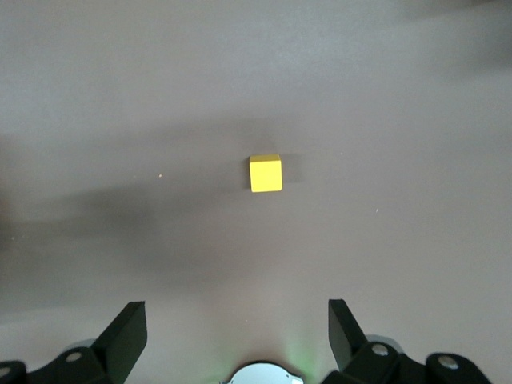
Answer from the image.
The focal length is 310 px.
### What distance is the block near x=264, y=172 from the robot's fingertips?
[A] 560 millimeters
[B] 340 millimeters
B

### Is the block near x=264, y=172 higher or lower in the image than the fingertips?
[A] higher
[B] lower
A

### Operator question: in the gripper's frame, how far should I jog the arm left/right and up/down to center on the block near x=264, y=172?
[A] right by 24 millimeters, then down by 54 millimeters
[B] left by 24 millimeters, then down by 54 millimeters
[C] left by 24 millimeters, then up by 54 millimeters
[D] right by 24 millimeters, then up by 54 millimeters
D

